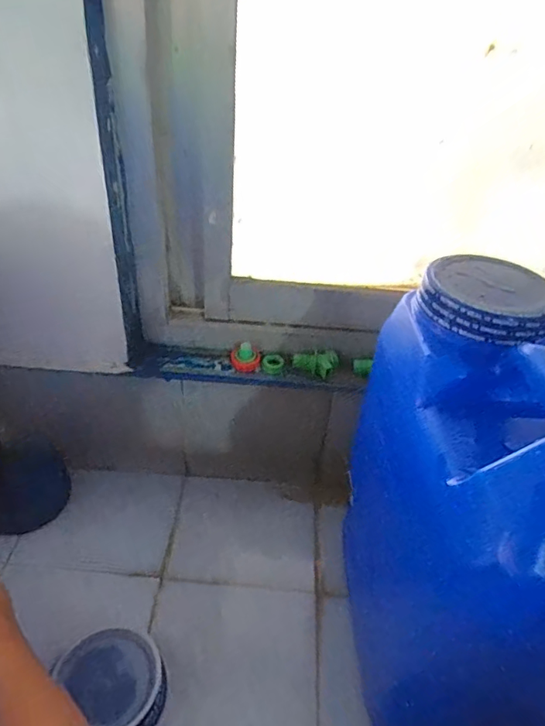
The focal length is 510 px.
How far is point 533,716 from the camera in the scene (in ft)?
1.788

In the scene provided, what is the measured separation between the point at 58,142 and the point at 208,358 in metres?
0.310

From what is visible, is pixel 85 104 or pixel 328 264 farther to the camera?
pixel 328 264

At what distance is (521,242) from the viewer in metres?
0.610

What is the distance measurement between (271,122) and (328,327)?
279 mm

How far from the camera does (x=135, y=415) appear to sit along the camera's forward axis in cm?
72.1

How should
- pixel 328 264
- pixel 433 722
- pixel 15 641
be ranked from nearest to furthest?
1. pixel 15 641
2. pixel 433 722
3. pixel 328 264

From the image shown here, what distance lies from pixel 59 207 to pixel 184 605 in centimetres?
49.0

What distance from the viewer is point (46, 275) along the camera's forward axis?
61.2cm

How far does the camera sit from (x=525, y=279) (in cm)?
47.0

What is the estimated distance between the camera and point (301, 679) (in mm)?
569

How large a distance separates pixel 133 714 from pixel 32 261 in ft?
1.654

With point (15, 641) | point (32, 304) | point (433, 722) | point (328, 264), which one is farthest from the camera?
point (328, 264)

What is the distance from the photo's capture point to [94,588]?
2.092 ft

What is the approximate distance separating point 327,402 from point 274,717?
1.212 ft

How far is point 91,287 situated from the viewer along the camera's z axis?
0.615m

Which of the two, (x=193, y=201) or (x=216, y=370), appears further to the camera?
(x=216, y=370)

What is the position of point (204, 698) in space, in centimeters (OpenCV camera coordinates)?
(-7.3, 36.3, 54.9)

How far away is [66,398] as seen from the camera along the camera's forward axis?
0.695m

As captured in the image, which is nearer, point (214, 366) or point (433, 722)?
point (433, 722)

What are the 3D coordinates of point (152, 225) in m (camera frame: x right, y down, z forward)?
(-0.143, -0.164, 0.607)

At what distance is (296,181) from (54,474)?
52.8 centimetres

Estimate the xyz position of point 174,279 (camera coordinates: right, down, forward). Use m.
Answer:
(-0.133, -0.113, 0.691)
